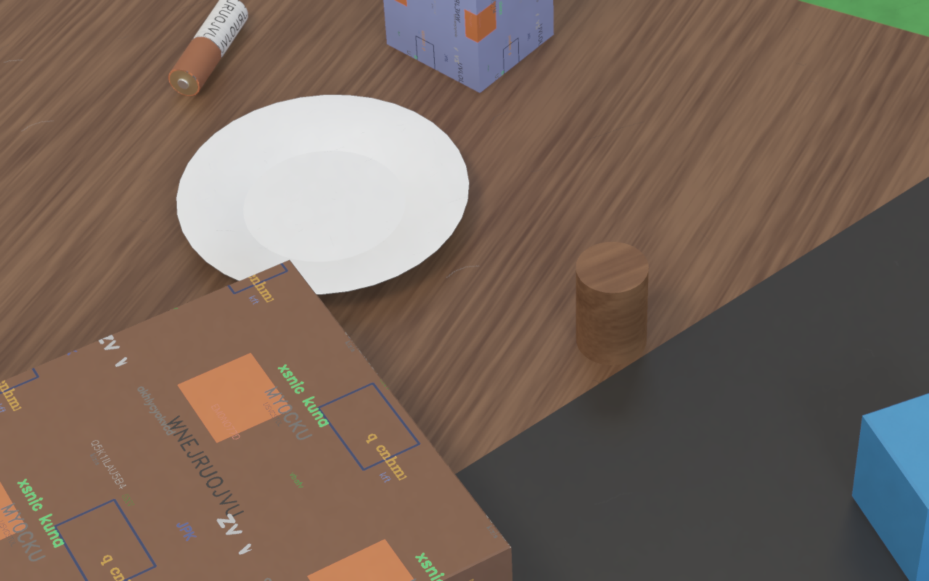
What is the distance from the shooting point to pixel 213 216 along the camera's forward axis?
113.7 cm

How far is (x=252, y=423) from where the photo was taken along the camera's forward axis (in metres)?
0.981

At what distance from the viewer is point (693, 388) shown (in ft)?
3.473

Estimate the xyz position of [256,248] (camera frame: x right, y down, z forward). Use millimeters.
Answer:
(-103, -21, 1126)

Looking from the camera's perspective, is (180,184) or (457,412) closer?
(457,412)

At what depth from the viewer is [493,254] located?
1.126 m

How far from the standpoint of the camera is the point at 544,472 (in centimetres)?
102.6

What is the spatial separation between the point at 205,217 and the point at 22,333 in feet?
0.353

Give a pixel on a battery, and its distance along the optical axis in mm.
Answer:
[207, 46], 1222 mm

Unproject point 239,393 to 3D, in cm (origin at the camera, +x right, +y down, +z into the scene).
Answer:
(-9.8, 4.5, 99.4)

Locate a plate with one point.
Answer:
[324,192]

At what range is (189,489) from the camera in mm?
957

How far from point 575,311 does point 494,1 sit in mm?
186

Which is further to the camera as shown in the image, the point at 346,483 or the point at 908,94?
the point at 908,94

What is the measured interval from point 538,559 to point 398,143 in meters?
0.272

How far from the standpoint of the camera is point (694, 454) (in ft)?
3.380

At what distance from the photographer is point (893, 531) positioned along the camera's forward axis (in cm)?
97.6

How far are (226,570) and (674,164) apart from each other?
363 mm

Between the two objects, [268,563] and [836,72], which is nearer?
[268,563]
